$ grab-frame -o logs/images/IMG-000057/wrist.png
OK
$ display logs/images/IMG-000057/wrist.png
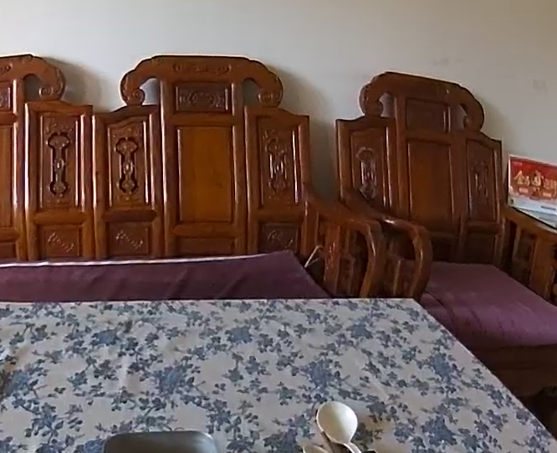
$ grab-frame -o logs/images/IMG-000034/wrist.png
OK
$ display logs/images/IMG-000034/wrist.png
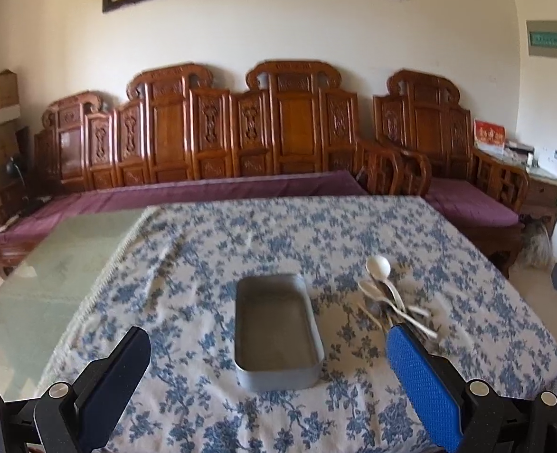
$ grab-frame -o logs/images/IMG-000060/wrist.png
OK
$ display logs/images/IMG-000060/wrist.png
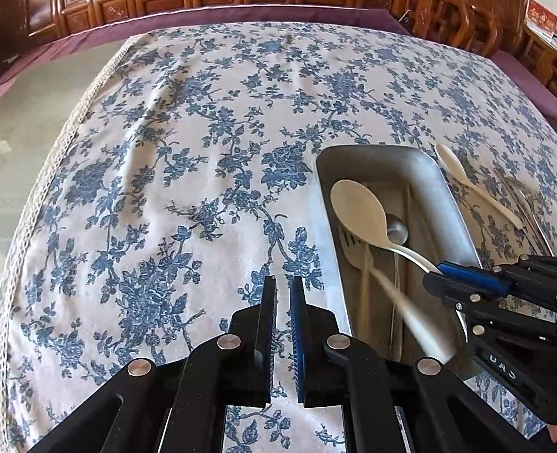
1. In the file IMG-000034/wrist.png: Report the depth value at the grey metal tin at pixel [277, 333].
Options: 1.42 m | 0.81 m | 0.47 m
0.47 m
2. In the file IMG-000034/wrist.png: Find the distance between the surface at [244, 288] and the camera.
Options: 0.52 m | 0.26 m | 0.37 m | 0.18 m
0.52 m
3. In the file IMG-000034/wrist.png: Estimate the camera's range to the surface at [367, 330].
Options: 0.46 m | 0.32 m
0.46 m
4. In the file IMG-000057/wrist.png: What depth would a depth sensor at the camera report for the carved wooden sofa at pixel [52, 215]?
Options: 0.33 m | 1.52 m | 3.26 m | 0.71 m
1.52 m
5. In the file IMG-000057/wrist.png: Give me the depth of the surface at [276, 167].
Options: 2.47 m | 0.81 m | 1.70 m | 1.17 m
1.70 m
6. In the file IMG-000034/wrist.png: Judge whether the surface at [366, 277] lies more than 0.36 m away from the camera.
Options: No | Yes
Yes
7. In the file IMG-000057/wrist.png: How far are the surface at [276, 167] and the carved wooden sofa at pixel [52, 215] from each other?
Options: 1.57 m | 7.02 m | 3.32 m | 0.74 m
0.74 m
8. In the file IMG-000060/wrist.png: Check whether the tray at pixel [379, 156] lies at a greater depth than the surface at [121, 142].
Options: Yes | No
No
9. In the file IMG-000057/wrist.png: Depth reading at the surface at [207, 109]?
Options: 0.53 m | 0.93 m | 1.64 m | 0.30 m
1.64 m
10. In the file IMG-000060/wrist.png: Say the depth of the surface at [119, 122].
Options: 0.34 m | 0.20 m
0.34 m
